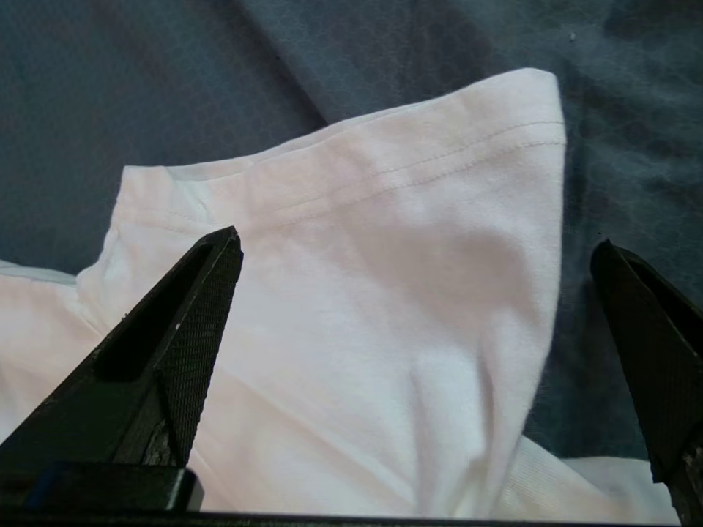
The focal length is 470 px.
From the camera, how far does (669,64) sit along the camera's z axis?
0.398ft

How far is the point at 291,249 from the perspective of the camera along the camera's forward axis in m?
0.162

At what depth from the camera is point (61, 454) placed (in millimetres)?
63

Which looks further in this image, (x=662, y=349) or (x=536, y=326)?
(x=536, y=326)

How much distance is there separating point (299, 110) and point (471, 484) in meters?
0.149

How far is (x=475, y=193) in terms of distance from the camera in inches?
4.92

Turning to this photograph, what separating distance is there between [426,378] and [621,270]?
0.061 meters

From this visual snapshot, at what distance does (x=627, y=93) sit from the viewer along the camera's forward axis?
0.412 ft

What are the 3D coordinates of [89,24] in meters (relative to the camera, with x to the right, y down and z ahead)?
(-0.151, -0.138, 0.277)

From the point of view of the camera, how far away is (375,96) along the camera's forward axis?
0.558 feet

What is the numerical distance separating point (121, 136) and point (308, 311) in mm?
167

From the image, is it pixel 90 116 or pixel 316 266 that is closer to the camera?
pixel 316 266

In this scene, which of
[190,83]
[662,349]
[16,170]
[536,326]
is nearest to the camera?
[662,349]

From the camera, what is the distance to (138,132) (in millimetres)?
248

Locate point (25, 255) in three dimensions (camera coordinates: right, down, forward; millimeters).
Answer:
(-203, -5, 301)

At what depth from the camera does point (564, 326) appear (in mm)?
129

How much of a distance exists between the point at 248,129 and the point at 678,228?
0.542 ft

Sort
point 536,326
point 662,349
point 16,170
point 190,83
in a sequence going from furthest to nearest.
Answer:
point 16,170 > point 190,83 > point 536,326 > point 662,349

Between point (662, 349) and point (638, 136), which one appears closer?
point (662, 349)

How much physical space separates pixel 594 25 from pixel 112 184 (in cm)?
23.7

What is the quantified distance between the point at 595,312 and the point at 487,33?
0.094 metres

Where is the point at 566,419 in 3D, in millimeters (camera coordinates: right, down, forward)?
(61, 44, 129)

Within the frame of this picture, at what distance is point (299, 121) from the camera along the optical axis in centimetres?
19.2
